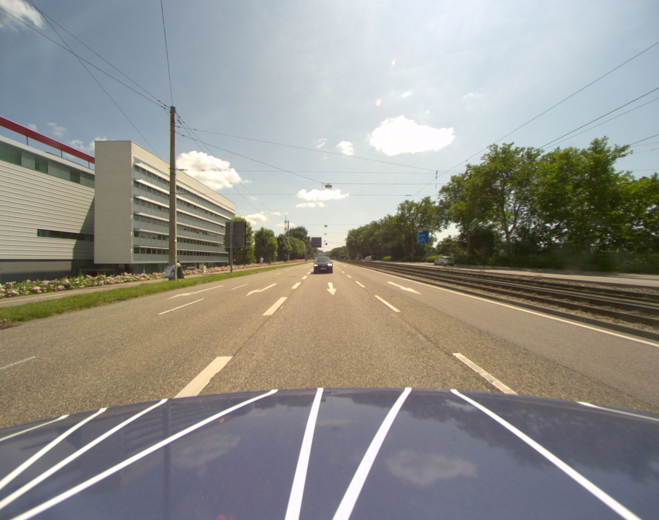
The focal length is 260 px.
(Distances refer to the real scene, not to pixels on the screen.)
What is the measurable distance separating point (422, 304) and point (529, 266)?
3068cm

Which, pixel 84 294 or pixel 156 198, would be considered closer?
pixel 84 294

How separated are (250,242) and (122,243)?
102 feet

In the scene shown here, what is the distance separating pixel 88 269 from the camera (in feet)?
185

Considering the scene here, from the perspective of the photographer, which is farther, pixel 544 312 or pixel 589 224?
pixel 589 224

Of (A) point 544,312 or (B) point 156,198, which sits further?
(B) point 156,198

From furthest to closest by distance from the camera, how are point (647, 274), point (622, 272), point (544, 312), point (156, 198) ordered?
point (156, 198) → point (622, 272) → point (647, 274) → point (544, 312)

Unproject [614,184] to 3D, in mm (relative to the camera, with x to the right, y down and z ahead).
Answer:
(25769, -6815, 24494)

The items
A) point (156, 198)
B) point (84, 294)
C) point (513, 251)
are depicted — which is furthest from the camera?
point (156, 198)

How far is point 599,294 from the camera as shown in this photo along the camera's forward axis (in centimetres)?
1121

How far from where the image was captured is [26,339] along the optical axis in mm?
5668

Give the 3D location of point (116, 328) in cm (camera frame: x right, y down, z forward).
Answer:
(-548, 177, 649)

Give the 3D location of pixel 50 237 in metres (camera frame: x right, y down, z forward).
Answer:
(-56.53, -4.55, 50.42)

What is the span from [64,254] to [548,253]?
8567cm

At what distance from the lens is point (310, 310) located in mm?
8066

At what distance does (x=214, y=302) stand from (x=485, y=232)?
45.4m

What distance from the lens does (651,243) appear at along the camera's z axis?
89.4 ft

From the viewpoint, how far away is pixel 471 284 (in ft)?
49.4

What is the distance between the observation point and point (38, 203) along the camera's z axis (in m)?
48.4

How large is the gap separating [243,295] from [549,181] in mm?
31588

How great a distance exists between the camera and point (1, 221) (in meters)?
42.6

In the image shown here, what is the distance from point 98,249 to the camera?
166ft

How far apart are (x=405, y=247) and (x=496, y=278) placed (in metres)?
55.8
